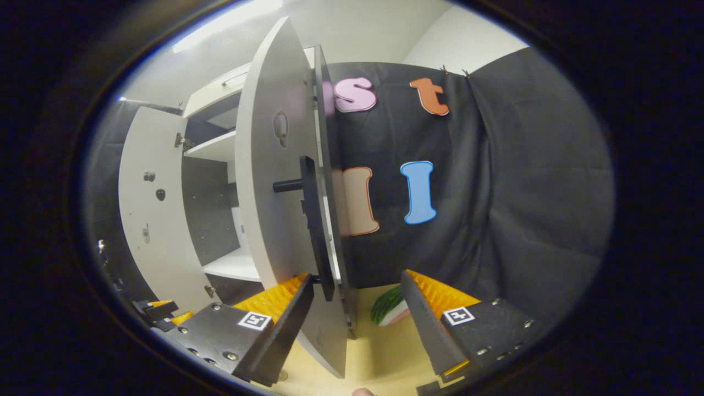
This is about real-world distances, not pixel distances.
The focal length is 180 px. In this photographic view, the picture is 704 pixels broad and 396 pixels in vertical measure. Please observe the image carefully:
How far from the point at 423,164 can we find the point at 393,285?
2.189 ft

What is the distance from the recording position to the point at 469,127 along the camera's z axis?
66.2cm

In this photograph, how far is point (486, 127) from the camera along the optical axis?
63.7 centimetres

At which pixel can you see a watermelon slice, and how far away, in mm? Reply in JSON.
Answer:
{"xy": [389, 305], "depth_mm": 546}

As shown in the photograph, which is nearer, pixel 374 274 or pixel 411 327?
pixel 411 327

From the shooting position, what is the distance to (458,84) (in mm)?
650

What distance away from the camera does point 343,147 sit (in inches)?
27.94

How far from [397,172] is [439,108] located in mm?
454

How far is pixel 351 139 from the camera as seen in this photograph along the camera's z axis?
705mm

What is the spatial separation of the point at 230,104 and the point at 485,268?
147.4cm

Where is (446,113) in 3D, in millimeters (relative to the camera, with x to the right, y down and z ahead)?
(461, -498, 676)

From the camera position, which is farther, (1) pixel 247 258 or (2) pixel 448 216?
(2) pixel 448 216

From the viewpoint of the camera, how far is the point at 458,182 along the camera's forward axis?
70.1cm

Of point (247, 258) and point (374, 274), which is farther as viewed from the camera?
point (374, 274)

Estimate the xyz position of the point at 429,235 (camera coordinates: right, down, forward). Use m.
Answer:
(0.351, 0.172, 0.737)

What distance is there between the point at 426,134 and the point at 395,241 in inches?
22.33

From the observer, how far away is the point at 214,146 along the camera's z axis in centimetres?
41.4

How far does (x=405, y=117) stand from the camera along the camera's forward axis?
27.07 inches
